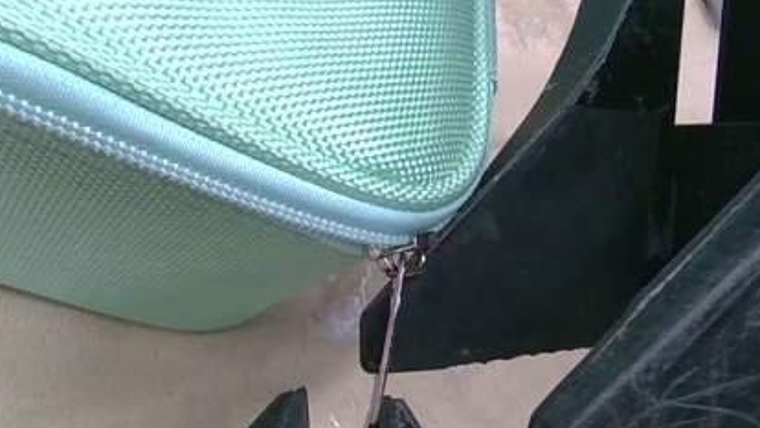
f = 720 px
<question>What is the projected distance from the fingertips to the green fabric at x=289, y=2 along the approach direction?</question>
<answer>Close to 0.033 m.</answer>
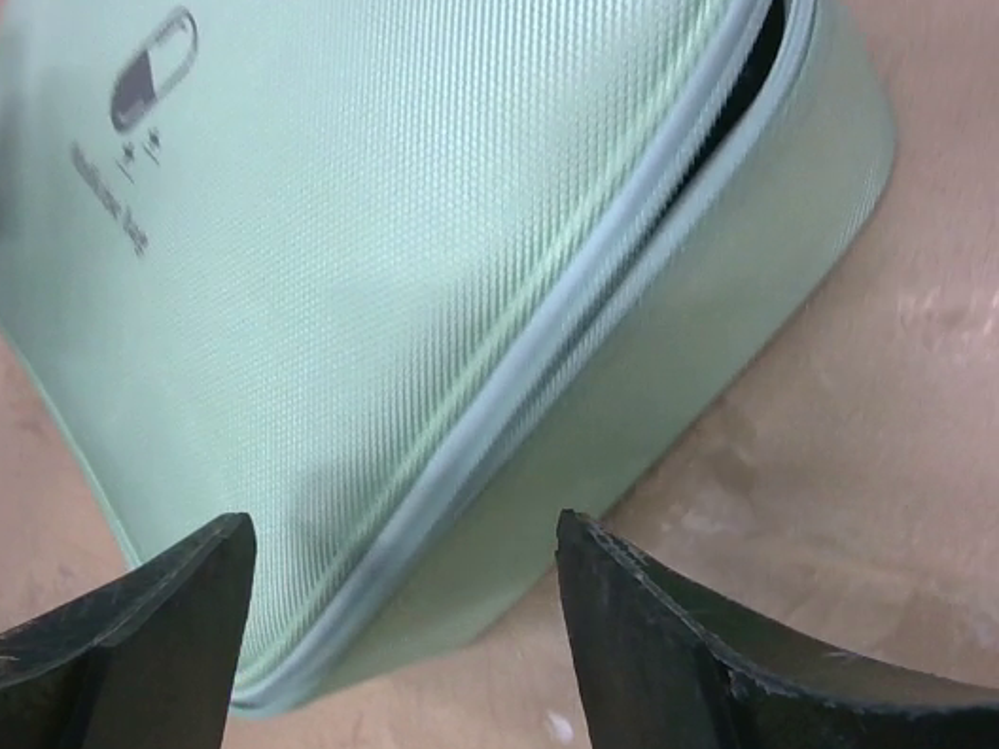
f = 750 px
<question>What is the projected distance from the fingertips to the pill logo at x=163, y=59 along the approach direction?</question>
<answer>Close to 0.112 m.</answer>
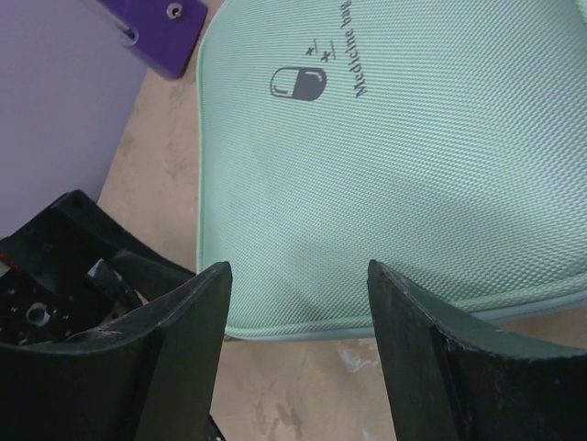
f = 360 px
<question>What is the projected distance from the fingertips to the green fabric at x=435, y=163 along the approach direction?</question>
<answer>Close to 0.024 m.</answer>
